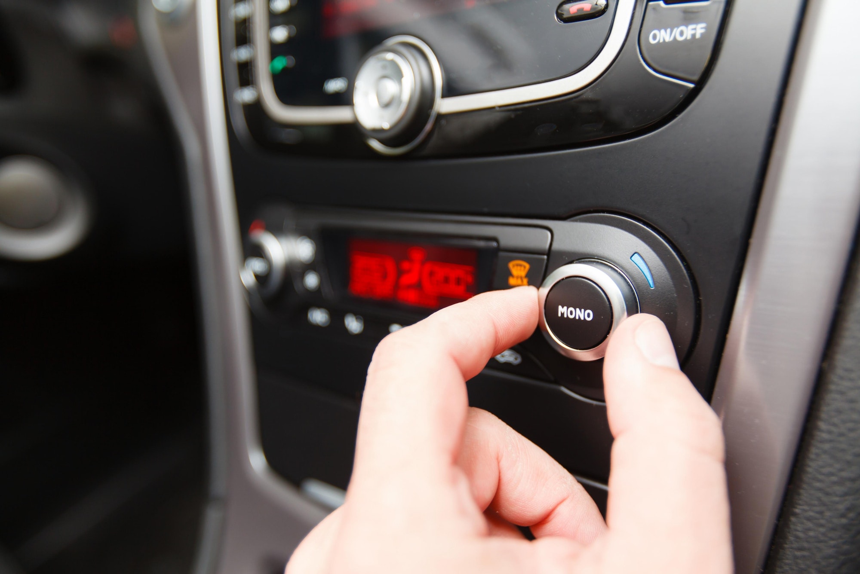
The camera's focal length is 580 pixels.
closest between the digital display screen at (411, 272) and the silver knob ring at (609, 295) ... silver knob ring
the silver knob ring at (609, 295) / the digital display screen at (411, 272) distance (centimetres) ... 8.3
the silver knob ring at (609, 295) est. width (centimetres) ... 3.1
